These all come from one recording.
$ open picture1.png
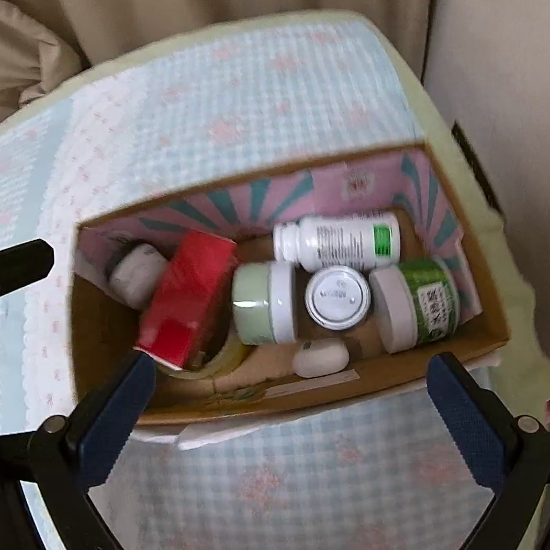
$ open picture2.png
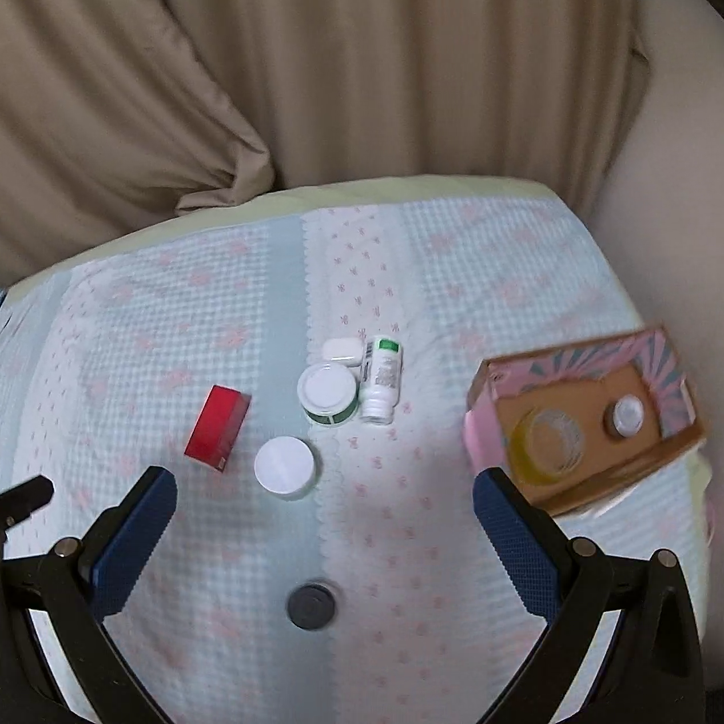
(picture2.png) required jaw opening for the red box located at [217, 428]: 57 mm
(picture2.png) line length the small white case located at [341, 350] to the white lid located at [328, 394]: 94 mm
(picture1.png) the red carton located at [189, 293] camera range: 218 mm
